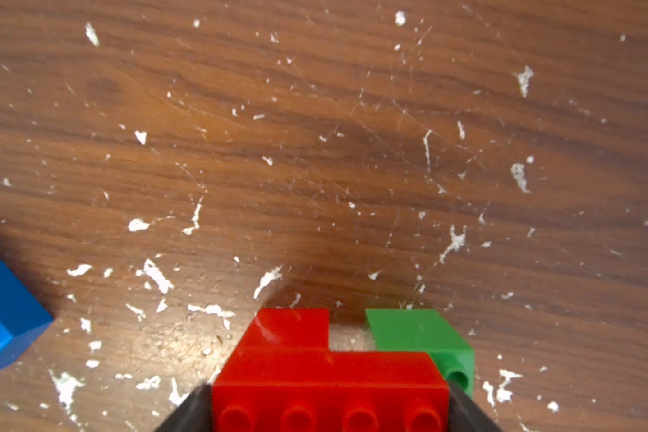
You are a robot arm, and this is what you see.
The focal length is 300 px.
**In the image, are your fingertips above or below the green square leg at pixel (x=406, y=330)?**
below

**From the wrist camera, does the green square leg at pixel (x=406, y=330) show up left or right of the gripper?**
right

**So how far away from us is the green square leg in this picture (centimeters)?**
11

